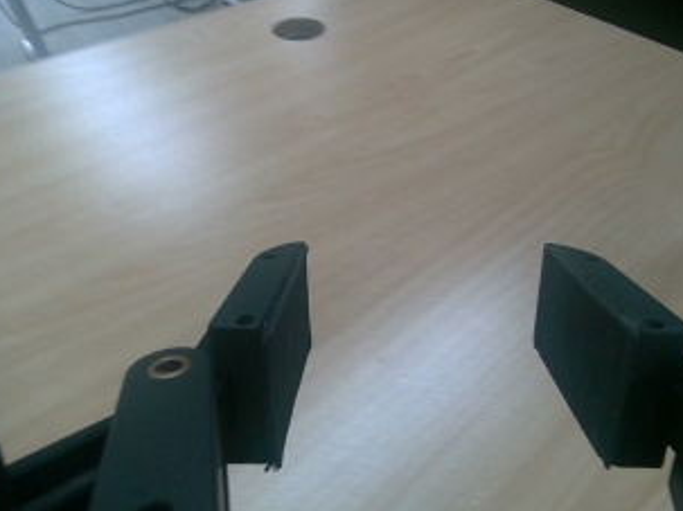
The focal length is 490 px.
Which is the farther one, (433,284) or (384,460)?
(433,284)

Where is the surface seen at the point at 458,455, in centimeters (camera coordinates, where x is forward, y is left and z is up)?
(19.9, -4.9, -8.4)

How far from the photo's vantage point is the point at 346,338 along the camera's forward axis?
0.783 feet

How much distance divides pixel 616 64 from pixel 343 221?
0.306 metres

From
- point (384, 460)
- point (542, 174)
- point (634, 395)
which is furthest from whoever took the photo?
point (542, 174)

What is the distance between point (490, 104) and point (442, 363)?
9.08 inches

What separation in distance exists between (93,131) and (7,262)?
12.0 centimetres

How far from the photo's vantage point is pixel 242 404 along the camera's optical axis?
76 millimetres

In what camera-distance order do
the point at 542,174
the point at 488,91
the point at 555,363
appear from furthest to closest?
the point at 488,91 → the point at 542,174 → the point at 555,363

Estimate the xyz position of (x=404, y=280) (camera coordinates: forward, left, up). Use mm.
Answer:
(261, -34, -13)

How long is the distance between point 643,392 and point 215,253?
0.239 m

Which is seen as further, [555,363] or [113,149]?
[113,149]

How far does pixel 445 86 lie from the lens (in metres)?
0.388

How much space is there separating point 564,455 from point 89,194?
0.299 meters

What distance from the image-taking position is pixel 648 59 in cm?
41.5

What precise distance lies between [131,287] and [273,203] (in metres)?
0.092

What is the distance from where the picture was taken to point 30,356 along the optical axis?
0.238 meters

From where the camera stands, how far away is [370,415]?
0.698 ft

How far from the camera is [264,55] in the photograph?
1.407 feet

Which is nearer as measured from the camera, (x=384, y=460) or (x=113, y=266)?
(x=384, y=460)

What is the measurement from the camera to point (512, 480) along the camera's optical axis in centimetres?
19.2

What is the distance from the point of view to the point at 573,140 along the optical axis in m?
0.338

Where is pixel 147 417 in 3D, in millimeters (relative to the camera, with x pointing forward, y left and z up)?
(61, 23, -20)
